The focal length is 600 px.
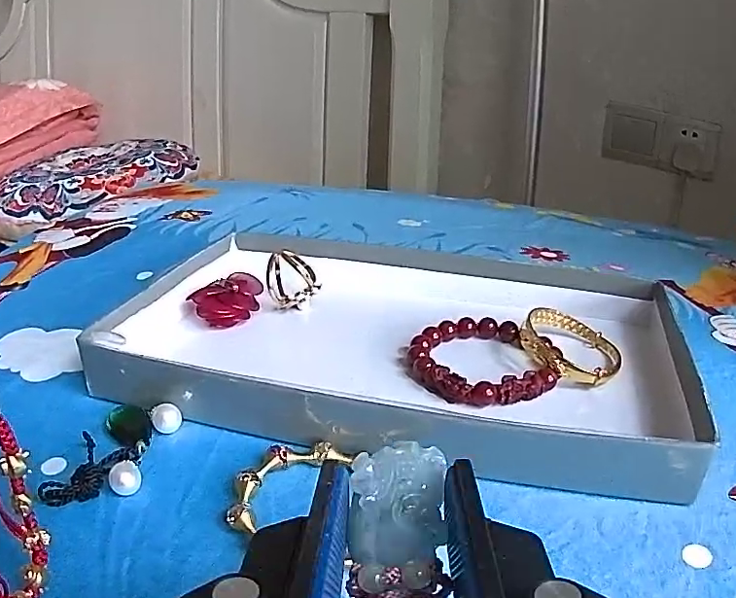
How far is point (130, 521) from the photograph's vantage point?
0.681 ft

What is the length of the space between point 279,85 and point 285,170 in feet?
0.52

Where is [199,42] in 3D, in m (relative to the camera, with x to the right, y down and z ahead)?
(-0.334, -0.509, 1.079)

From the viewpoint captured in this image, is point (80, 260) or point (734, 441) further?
point (80, 260)

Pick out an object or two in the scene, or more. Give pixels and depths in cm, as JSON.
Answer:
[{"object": "pale jade pendant", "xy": [400, 504], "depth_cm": 10.8}]

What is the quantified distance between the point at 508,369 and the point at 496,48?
2.378 ft

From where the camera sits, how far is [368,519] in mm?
108

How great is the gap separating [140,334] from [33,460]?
10.3 cm

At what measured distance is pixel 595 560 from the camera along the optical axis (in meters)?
0.19

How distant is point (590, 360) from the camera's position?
315 mm

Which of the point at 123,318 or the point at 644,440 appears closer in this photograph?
the point at 644,440

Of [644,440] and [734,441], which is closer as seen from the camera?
[644,440]

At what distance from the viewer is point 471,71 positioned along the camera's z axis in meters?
0.91

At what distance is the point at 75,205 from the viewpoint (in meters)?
0.77

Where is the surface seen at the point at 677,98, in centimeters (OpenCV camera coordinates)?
(45.2, -30.3, 76.9)

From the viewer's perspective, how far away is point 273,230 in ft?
1.72

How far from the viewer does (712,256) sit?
506 mm

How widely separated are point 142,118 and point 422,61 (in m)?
0.67
